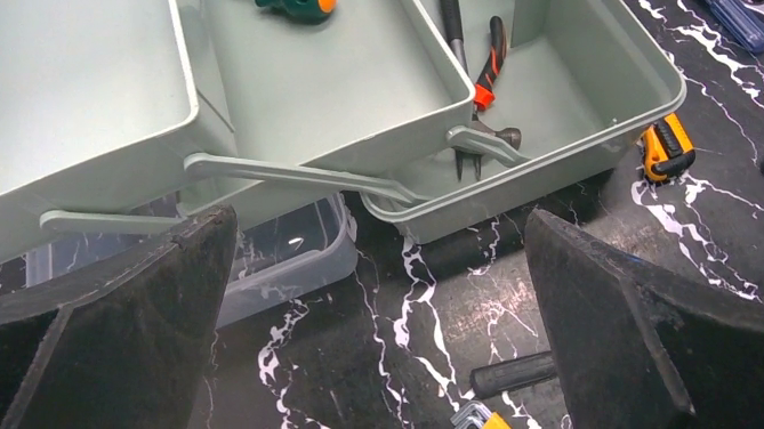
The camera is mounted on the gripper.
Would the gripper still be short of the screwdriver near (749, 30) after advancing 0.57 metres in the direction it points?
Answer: nope
